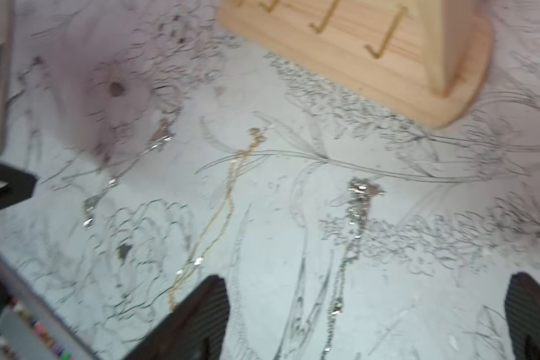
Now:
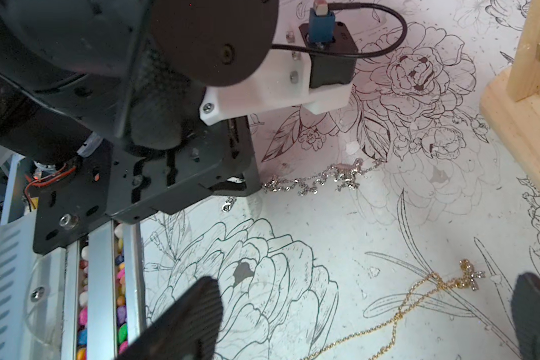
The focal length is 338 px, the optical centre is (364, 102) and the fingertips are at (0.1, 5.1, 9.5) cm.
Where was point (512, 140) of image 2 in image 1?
[249, 34]
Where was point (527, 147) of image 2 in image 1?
[257, 32]
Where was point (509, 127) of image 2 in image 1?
[243, 27]
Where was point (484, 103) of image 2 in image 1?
[223, 22]
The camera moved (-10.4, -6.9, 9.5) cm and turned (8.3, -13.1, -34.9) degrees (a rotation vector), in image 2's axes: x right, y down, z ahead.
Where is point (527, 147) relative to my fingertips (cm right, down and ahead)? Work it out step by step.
In image 1: (257, 32)
Lens distortion: small
Without the rotation = (257, 32) rotated by (-8.3, 13.1, 34.9) degrees = (376, 57)
Shift in x = 376 - 527 = -151 px
Pixels from centre = 376 - 364 = 12 px
Depth = (focal length * move right - pixels from centre * move ahead) / shift = (338 * (-10.4) - 12 * 9.5) / (-151) = (-3515.2 - 114) / (-151) = -3629.2 / (-151) = 24.0 cm
Right of the camera: about 11.6 cm
Down from the camera: about 3.0 cm
Offset = (right, down, depth) - fingertips = (11.6, 3.0, 24.0) - (0.1, 5.1, 9.5) = (11.5, -2.1, 14.5) cm
Would the fingertips close on that exact spot? no
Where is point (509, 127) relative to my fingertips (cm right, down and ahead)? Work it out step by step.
In image 1: (243, 27)
Lens distortion: small
Without the rotation = (243, 27) rotated by (-8.3, 13.1, 34.9) degrees = (368, 47)
Shift in x = 368 - 509 = -141 px
Pixels from centre = 368 - 364 = 4 px
Depth = (focal length * move right - pixels from centre * move ahead) / shift = (338 * (-10.4) - 4 * 9.5) / (-141) = (-3515.2 - 38) / (-141) = -3553.2 / (-141) = 25.2 cm
Right of the camera: about 10.8 cm
Down from the camera: about 1.7 cm
Offset = (right, down, depth) - fingertips = (10.8, 1.7, 25.2) - (0.1, 5.1, 9.5) = (10.7, -3.4, 15.7) cm
Would the fingertips close on that exact spot? no
